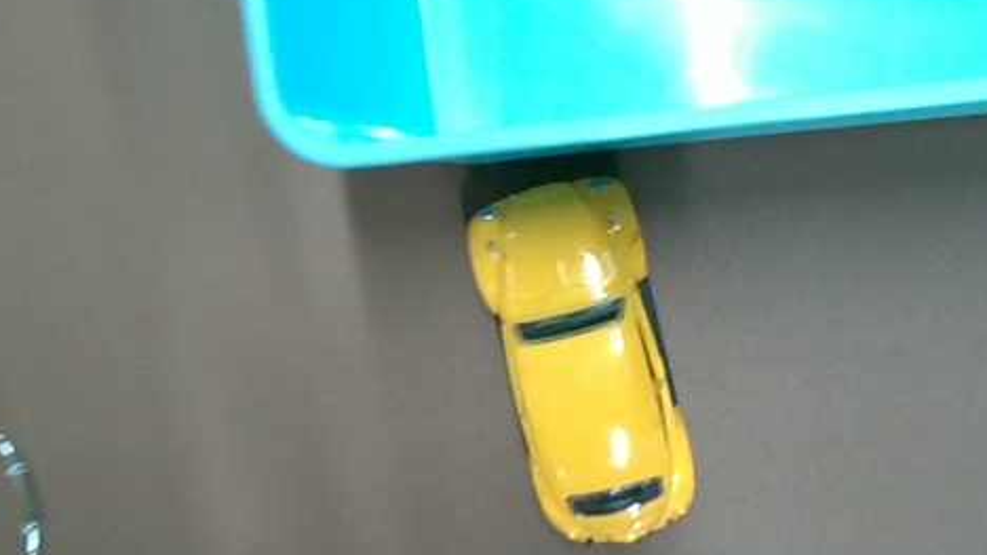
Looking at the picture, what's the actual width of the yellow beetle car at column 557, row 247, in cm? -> 4.2 cm
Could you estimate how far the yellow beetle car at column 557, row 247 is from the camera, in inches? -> 8.7 in
